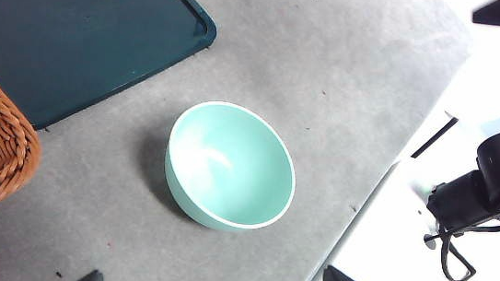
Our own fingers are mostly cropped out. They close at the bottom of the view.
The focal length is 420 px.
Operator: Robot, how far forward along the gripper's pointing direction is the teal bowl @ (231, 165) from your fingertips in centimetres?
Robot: Roughly 29.2 cm
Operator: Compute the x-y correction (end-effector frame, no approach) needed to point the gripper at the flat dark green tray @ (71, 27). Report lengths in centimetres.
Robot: Left: 13.9 cm / up: 6.7 cm
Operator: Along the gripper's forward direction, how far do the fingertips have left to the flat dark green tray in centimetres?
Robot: Roughly 32.4 cm
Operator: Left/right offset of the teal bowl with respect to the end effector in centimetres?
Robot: Right: 1.5 cm
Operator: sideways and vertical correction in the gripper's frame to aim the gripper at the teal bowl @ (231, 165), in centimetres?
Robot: Right: 1.5 cm / down: 6.2 cm
